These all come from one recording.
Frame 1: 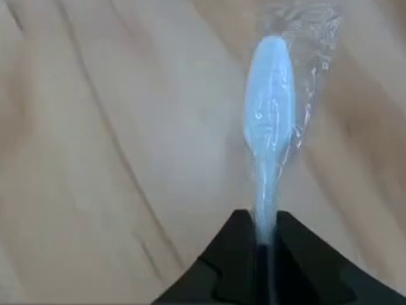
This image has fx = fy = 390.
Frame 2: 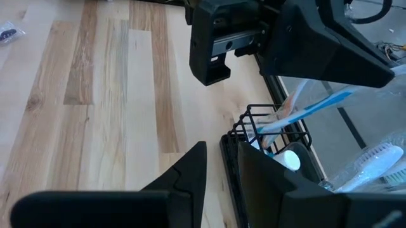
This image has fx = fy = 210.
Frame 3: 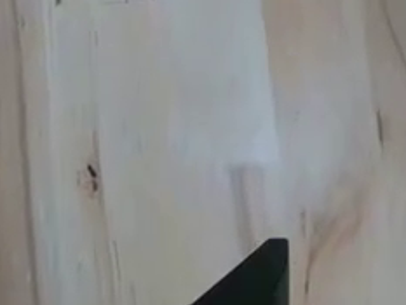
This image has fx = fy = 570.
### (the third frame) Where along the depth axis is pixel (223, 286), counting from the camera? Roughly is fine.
approx. 8 cm

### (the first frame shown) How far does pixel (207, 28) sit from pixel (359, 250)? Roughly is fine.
approx. 11 cm

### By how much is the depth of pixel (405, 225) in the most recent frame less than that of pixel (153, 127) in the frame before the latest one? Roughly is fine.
9 cm

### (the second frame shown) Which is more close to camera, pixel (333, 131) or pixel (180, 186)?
pixel (180, 186)

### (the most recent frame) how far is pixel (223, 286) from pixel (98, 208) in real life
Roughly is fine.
approx. 15 cm

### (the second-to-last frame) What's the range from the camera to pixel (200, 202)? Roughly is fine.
approx. 8 cm

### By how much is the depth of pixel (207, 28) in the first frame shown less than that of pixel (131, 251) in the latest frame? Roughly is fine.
6 cm

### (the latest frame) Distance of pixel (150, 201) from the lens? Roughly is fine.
approx. 23 cm

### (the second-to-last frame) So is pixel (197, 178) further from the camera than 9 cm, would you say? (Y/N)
N

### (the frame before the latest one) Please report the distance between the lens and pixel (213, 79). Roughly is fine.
approx. 15 cm

